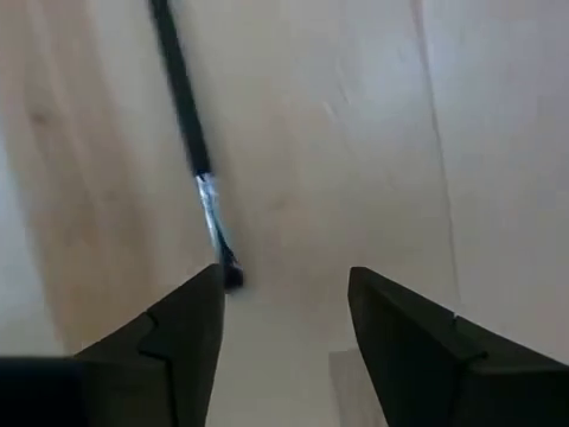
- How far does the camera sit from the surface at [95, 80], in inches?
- Around 4.6in
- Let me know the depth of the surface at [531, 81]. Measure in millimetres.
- Around 117mm
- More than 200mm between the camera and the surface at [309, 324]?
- No
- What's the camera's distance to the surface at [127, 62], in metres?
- Around 0.115m
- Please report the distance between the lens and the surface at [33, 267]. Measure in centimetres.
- Around 12.5cm
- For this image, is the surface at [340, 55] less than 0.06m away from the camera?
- No
